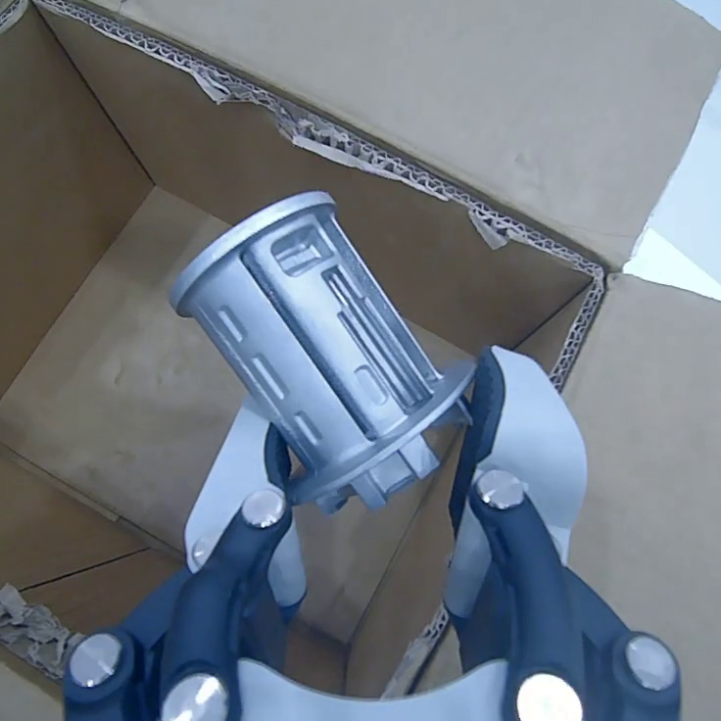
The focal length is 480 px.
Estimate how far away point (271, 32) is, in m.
0.201
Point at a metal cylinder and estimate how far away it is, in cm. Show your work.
Pixel: (283, 293)
Edges: (240, 223), (413, 480)
Apparent span = sqrt((413 - 240)**2 + (480 - 223)**2) = 310 px
True span ~ 6.3 cm
Distance from the camera = focal length * true span / apparent span = 480 * 6.3 / 310 = 9.8 cm
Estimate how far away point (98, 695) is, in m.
0.064
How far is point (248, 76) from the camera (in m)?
0.199
